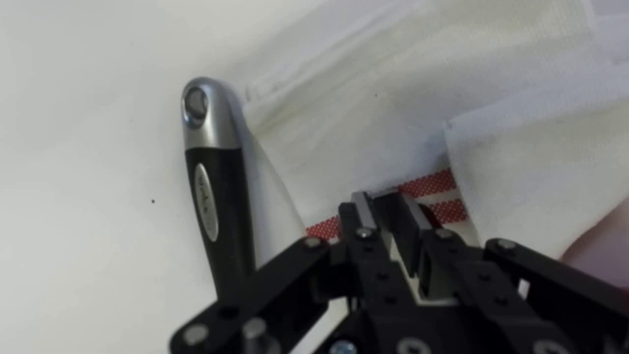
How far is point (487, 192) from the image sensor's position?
13.6cm

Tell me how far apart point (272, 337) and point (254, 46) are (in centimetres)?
13.2

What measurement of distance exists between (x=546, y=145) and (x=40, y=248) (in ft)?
0.871

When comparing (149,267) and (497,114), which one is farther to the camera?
(149,267)

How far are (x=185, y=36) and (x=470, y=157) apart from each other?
0.453 feet

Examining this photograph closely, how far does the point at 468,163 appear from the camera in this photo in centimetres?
13.4

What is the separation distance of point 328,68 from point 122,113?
0.366ft

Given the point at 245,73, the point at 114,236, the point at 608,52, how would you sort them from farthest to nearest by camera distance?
the point at 114,236, the point at 245,73, the point at 608,52

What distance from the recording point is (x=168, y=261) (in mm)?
211

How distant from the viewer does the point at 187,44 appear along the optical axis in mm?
173

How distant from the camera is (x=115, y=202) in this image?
0.201 m

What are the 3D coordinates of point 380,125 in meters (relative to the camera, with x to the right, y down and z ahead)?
(0.028, -0.022, 0.151)

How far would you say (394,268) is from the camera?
101 millimetres

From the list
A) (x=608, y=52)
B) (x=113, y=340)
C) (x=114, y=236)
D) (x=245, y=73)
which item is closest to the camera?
(x=608, y=52)

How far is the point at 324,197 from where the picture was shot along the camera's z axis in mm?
166

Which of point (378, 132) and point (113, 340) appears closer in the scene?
point (378, 132)

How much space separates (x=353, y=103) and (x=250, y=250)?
8.7 centimetres

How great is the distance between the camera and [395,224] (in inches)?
6.31

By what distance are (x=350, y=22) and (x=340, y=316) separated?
0.159 meters

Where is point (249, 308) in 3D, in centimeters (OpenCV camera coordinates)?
(-1.6, 3.3, 8.9)

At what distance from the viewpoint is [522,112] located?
13.2 cm

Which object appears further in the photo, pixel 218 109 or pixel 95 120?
pixel 95 120

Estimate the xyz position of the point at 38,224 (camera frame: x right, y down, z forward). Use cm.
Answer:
(-16.0, 2.8, 21.0)
